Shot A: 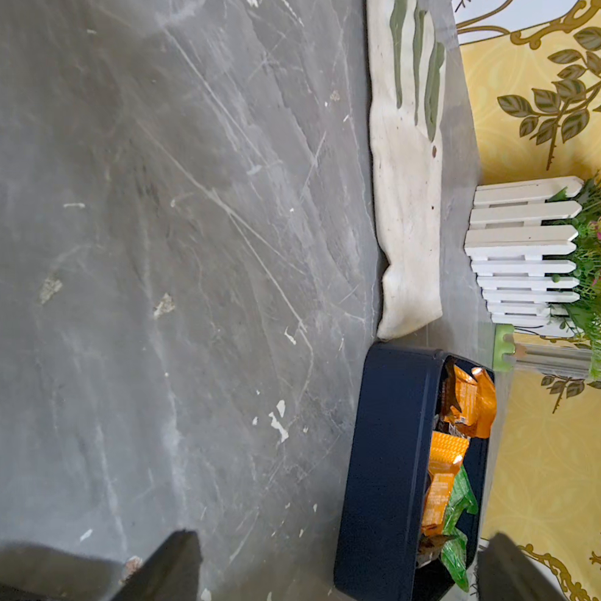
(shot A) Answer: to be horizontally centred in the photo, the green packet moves left.
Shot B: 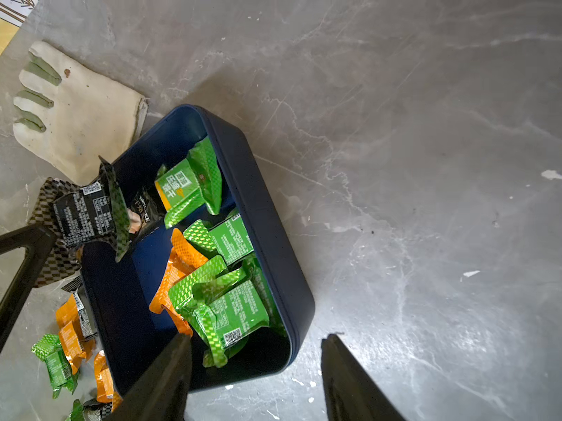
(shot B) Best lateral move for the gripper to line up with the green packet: left.
